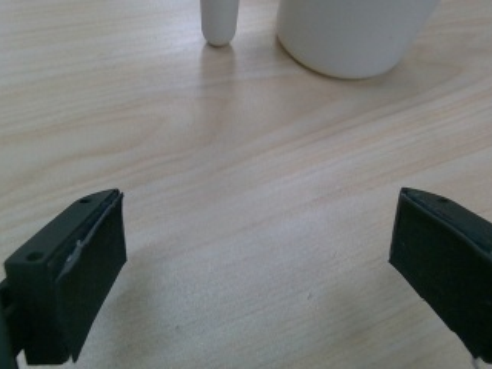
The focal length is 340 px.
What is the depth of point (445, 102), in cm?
16.8
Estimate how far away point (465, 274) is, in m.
0.069
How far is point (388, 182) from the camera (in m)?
0.141
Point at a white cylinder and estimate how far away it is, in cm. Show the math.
Position in the image: (222, 31)
Edge pixels: (202, 23), (236, 23)
Apparent span = 236 − 202 = 34 px
Real span ≈ 1.6 cm
Depth = focal length × real span ÷ apparent span = 340 × 1.6 ÷ 34 = 16.0 cm
